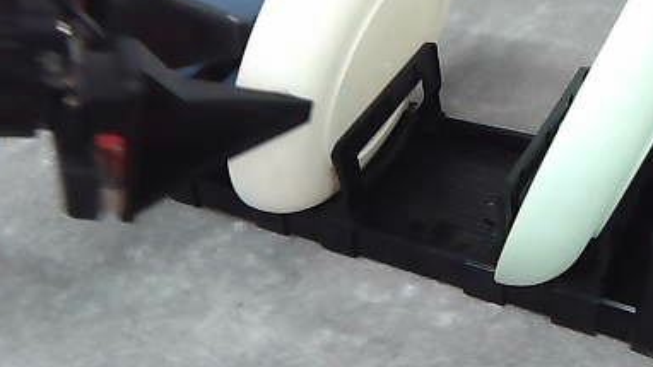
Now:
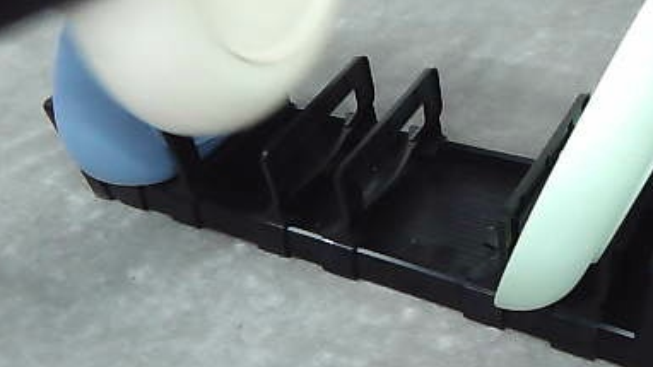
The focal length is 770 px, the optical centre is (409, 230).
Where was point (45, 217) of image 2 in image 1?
[43, 197]
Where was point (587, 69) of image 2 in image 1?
[587, 43]
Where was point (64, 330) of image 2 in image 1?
[63, 309]
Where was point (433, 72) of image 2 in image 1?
[432, 47]
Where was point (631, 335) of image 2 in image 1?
[632, 309]
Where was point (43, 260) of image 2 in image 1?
[42, 240]
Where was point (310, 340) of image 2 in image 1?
[310, 318]
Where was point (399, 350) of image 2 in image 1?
[399, 327]
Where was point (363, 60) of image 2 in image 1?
hidden
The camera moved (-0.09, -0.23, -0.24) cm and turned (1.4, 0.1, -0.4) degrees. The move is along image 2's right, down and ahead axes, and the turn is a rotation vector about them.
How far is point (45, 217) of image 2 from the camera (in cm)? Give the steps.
Match in image 1: (43, 197)
Lens distortion: small
With the camera's turn undone = (43, 197) rotated by (-1.4, -0.1, 0.4) degrees = (42, 213)
Shift in y = 213 - 217 = -4 px, too small to triangulate
Depth by eye: about 53.5 cm
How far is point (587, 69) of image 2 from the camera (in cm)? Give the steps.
Match in image 1: (587, 43)
Lens distortion: small
With the camera's turn undone = (587, 43) rotated by (-1.4, -0.1, 0.4) degrees = (586, 64)
Shift in y = 64 - 69 = -5 px, too small to triangulate
Depth by eye: about 55.6 cm
